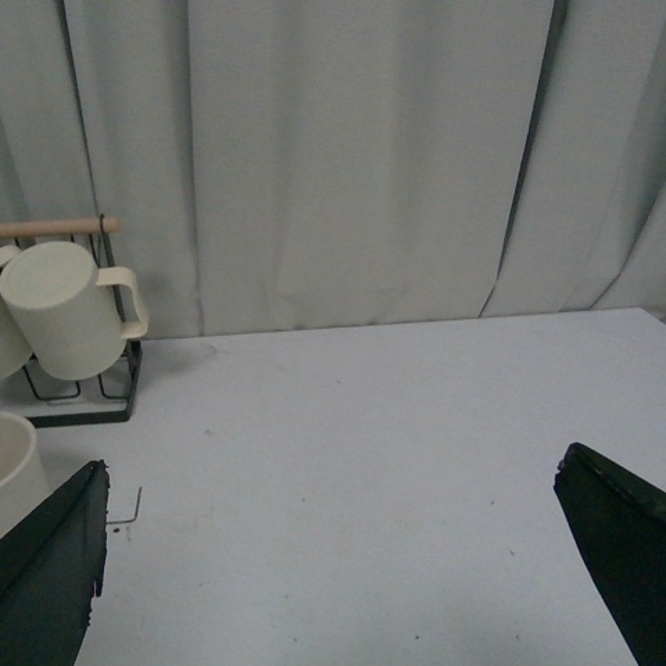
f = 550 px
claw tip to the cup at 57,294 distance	36.4 cm
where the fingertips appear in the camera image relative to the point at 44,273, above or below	below
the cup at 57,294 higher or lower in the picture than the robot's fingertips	higher
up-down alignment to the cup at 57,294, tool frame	11.1 cm down
